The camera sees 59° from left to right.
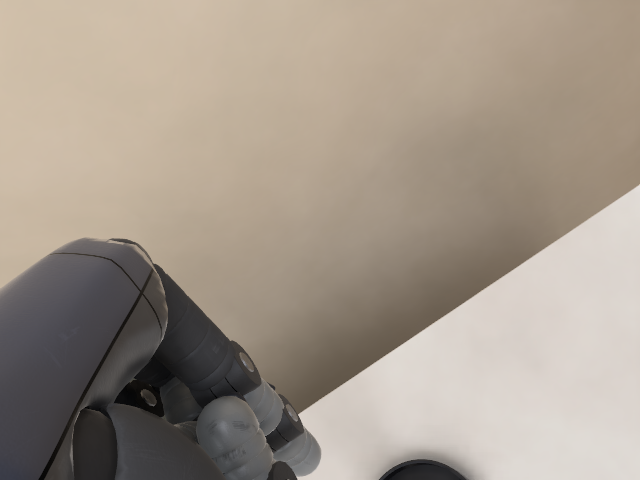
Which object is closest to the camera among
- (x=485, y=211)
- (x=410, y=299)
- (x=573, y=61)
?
(x=573, y=61)

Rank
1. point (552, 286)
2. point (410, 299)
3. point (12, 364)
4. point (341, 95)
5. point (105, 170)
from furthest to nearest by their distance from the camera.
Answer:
point (410, 299) → point (341, 95) → point (105, 170) → point (552, 286) → point (12, 364)

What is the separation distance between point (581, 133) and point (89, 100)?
0.693 meters

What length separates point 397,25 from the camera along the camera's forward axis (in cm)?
61.6

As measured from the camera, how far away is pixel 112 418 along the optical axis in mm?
94

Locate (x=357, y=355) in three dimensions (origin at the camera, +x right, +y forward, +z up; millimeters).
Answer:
(71, 1063, -219)

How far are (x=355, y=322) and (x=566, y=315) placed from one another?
52.1 centimetres

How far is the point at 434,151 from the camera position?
0.767m

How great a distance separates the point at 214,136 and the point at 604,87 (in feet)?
1.840

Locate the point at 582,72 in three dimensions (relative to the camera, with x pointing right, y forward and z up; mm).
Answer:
(358, 764, 228)

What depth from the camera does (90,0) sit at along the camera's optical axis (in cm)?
49.3

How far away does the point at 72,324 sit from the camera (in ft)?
0.326

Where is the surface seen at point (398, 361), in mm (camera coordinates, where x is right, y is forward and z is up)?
(78, 555, -120)

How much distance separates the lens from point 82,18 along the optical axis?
500 mm

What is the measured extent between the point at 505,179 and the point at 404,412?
46.9cm

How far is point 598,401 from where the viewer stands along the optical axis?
1.472 ft

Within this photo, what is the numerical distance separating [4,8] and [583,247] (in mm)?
549

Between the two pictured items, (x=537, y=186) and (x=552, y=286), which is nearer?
(x=552, y=286)

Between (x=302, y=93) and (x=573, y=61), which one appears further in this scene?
(x=573, y=61)

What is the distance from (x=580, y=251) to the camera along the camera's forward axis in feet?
1.687

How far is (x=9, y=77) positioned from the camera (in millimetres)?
512

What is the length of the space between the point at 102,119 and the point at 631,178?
0.870 metres

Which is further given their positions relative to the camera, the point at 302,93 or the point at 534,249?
the point at 534,249
